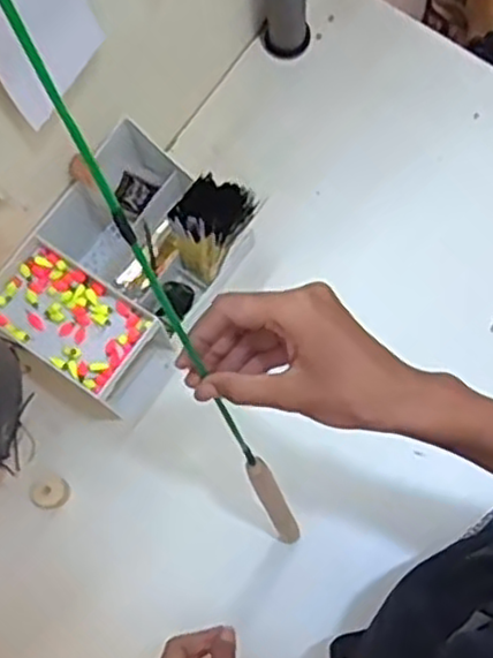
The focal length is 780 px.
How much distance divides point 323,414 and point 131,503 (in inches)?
14.34

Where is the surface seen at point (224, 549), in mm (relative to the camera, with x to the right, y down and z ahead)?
(-22, 211, 728)

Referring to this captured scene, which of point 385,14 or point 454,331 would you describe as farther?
point 385,14

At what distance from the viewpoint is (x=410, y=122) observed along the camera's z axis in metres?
0.85

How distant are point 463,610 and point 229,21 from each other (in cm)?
60.1

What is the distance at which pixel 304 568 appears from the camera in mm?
726

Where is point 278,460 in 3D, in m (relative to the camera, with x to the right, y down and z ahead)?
(0.030, 0.124, 0.724)

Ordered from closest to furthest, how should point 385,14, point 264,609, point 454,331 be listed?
point 264,609 → point 454,331 → point 385,14

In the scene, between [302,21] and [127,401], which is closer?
[127,401]

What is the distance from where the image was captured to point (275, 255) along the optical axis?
818 mm

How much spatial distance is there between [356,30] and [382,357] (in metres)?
0.55

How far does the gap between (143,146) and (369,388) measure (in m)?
0.46

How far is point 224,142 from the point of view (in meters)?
0.84

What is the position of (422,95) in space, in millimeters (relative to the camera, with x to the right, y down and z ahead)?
(186, -243, 853)

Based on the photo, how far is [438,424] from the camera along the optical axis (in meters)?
0.42

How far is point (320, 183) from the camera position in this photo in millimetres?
824

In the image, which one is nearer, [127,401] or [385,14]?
[127,401]

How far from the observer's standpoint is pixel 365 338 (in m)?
0.45

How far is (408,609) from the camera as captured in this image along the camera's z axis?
53.5 centimetres

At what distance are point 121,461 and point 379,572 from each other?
0.27 meters

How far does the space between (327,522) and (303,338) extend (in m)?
0.35

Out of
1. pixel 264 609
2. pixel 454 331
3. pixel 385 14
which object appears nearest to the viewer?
pixel 264 609

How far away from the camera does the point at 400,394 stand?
0.43 metres
